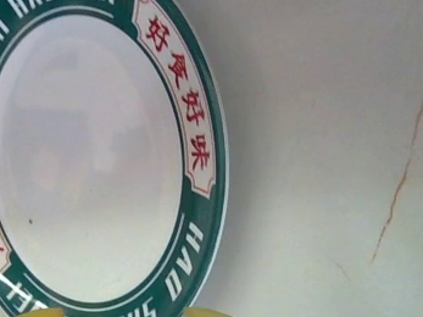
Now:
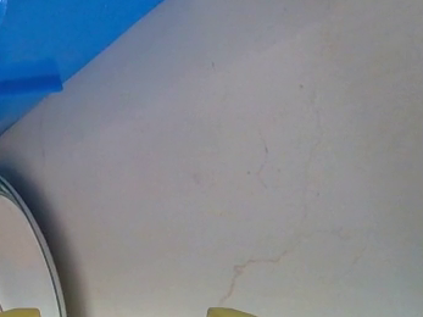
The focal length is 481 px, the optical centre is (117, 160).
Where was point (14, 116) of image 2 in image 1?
out of view
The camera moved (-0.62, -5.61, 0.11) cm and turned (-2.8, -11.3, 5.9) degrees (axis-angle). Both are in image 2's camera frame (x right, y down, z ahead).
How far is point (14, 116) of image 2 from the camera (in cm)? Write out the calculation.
In image 1: out of view, so can't triangulate
Depth ≈ 31.9 cm
